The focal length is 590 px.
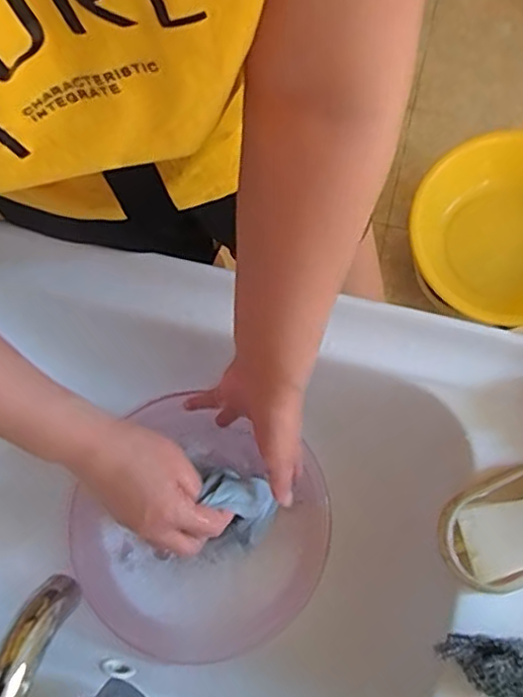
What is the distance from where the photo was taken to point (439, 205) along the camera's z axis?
110.1 cm

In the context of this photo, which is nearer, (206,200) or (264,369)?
(264,369)

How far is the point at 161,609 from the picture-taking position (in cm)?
57.4

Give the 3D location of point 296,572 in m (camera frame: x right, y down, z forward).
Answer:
(0.034, 0.215, 0.571)

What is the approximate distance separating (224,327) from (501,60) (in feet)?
3.954

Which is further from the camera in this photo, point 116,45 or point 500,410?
point 500,410

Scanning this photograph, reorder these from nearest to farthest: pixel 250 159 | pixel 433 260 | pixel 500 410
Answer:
1. pixel 250 159
2. pixel 500 410
3. pixel 433 260

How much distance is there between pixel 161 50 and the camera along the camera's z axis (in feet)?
0.775

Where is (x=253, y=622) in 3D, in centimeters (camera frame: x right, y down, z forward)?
(-0.7, 26.0, 56.3)

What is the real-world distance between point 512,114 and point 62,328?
1.232 meters

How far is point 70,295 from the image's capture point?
579mm

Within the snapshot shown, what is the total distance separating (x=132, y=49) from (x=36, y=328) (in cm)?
38.2

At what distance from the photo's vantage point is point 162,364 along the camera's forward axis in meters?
0.583

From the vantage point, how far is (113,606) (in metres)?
0.552

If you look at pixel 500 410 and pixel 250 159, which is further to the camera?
pixel 500 410

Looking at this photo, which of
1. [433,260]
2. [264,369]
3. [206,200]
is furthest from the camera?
[433,260]

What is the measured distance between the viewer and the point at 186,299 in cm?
57.9

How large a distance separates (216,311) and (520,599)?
372 mm

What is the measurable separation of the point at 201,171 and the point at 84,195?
8.7 centimetres

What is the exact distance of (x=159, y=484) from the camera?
429 mm

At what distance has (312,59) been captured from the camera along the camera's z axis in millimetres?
260

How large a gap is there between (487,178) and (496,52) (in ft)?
1.708

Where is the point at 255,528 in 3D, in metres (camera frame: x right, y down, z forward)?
(-0.005, 0.170, 0.562)
